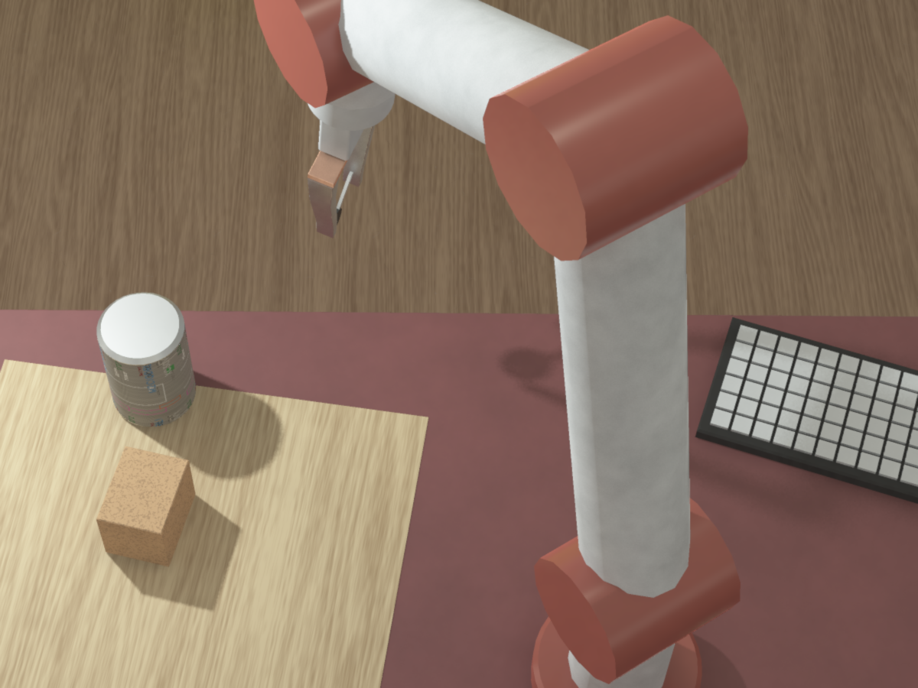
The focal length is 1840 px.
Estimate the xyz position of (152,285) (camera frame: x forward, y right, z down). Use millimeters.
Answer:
(2662, -442, -85)

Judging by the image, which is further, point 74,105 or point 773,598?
point 74,105

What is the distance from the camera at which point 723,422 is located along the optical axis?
1630 mm

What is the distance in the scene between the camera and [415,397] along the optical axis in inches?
65.23

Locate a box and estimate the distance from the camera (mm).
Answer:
[146,506], 1520 mm

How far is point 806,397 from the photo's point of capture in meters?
1.65

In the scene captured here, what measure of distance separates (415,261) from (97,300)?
0.46 m

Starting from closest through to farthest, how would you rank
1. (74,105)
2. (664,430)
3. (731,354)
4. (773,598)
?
(664,430) < (773,598) < (731,354) < (74,105)

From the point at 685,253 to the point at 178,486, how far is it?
0.58 m

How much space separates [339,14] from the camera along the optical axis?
125.0cm

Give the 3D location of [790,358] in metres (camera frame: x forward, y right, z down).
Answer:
(1.669, 0.300, 0.013)

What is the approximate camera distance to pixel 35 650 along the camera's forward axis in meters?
1.51

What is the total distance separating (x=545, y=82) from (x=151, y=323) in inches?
24.90

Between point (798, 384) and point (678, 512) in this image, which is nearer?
point (678, 512)

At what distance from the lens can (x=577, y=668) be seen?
1.45 meters

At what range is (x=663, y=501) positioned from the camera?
124.1 cm

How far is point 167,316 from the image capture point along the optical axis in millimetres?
1565

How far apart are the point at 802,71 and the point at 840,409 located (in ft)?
4.54
